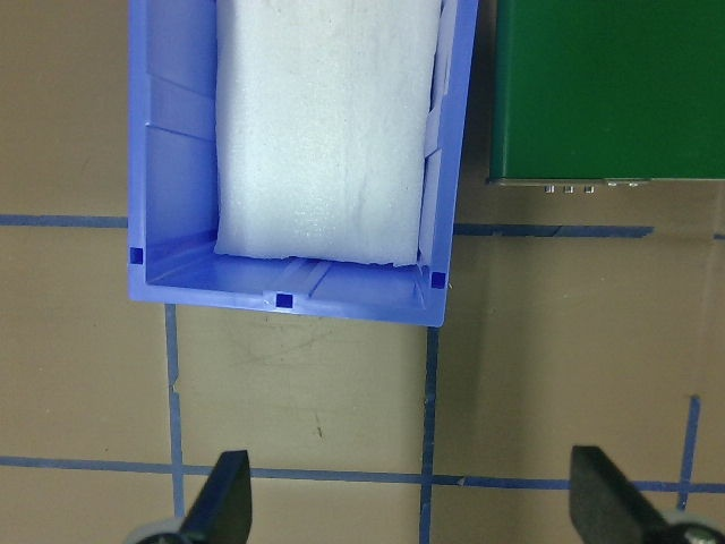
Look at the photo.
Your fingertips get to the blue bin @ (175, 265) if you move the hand 15 centimetres to the left, 4 centimetres up and 21 centimetres forward.
